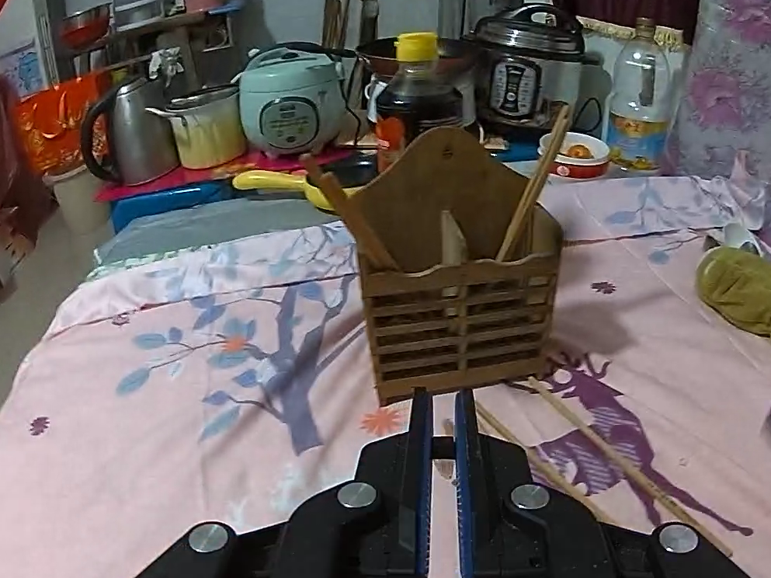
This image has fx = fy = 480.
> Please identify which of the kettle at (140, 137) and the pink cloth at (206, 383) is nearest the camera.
The pink cloth is in front.
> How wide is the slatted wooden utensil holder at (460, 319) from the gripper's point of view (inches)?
Probably around 5.8 inches.
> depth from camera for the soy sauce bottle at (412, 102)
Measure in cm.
Approximately 36.1 centimeters.
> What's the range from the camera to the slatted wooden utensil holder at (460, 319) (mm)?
About 349 millimeters.
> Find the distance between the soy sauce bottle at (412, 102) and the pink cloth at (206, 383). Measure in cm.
Best guess: 29.9 centimeters.
